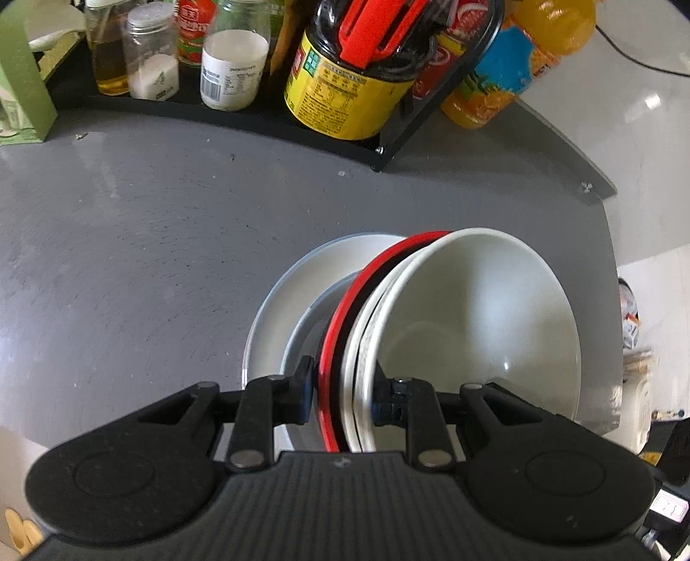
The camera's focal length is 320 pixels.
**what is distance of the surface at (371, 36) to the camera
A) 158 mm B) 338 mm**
A

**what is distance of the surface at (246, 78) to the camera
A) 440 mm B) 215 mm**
B

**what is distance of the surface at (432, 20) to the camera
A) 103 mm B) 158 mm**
B

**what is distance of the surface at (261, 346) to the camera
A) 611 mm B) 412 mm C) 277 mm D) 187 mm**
D

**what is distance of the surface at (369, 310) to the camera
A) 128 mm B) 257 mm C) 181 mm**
A

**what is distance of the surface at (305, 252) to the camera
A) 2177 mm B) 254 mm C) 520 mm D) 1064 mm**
B

